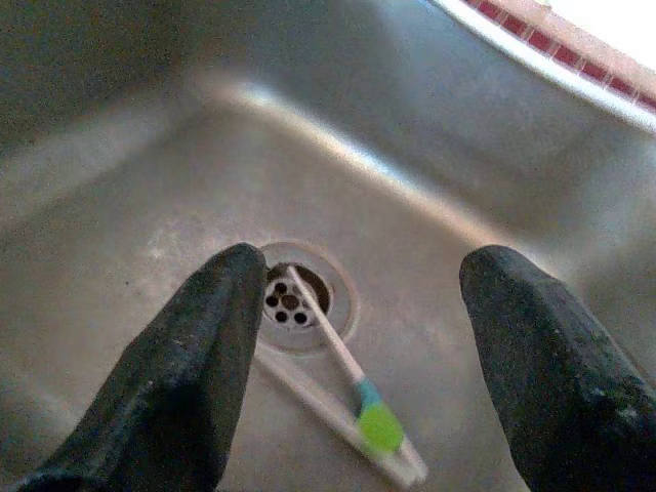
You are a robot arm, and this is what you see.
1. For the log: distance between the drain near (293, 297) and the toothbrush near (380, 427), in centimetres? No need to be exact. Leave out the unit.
10
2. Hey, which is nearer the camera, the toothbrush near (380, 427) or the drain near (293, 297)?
toothbrush
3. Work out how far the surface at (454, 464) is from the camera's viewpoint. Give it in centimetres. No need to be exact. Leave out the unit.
24
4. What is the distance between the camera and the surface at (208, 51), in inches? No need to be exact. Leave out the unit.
13
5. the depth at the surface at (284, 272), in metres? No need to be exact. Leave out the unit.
0.29
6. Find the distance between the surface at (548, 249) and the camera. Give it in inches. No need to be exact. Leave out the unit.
12
